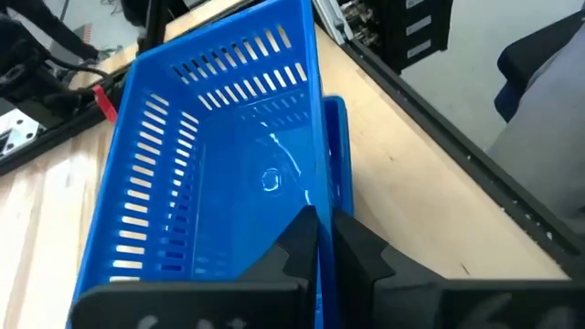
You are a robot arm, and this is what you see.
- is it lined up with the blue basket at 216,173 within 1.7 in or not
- no
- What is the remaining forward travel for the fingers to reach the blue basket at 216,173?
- Approx. 8.4 cm.
